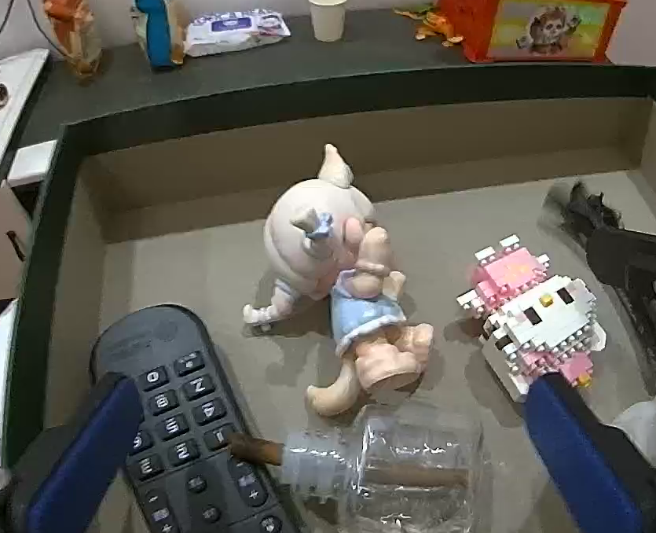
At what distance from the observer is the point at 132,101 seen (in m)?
0.755

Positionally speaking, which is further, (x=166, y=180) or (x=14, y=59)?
(x=14, y=59)

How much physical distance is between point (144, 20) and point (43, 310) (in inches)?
29.94

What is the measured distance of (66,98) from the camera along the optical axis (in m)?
0.772

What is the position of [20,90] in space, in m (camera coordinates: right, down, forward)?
(-0.588, -0.328, 0.744)

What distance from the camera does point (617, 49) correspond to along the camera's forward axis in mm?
1088

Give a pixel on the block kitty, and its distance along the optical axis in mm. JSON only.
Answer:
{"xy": [533, 321], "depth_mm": 148}

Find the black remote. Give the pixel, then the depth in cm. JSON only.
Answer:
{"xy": [223, 517], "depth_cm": 12.8}

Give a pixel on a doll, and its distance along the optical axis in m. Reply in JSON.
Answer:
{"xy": [347, 280], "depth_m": 0.147}

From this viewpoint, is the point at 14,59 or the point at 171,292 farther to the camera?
the point at 14,59

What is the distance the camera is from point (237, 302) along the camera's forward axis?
0.608 ft

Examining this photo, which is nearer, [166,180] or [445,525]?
[445,525]

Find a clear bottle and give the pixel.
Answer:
(404, 478)

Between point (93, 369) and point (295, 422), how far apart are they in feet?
0.234

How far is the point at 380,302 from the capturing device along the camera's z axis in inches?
5.83

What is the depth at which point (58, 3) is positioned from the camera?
669 mm

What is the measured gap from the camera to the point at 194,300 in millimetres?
185

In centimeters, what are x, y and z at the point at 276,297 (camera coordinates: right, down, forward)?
(-1.8, 1.1, 17.1)

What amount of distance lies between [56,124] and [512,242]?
824mm

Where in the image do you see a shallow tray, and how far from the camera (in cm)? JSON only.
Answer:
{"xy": [58, 226], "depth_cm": 15.5}

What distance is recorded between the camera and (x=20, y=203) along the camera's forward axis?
2.326 ft

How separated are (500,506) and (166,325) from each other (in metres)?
0.129
